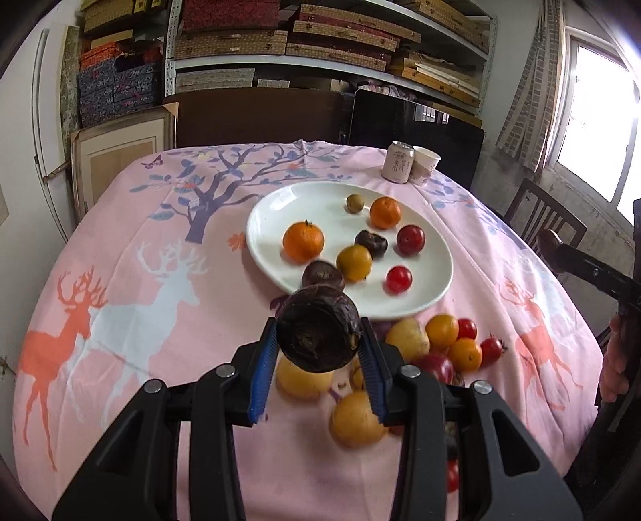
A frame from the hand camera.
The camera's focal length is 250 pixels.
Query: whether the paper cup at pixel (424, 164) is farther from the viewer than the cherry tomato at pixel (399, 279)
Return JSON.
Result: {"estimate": true}
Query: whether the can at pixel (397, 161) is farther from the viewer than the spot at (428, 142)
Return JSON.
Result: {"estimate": false}
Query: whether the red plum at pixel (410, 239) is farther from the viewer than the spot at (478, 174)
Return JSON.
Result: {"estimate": false}
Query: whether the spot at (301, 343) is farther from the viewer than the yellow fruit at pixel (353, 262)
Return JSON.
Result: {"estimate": false}
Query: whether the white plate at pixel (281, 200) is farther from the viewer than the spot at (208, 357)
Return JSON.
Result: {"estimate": true}
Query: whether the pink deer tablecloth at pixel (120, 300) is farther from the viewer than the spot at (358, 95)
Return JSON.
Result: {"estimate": false}
